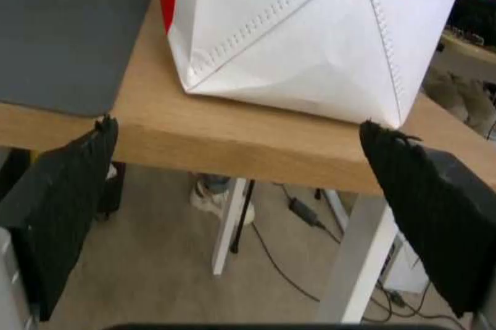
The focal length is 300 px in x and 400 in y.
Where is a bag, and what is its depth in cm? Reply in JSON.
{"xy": [303, 9], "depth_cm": 20.3}
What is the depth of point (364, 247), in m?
0.362
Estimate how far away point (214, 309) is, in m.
1.003
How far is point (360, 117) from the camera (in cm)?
23.5
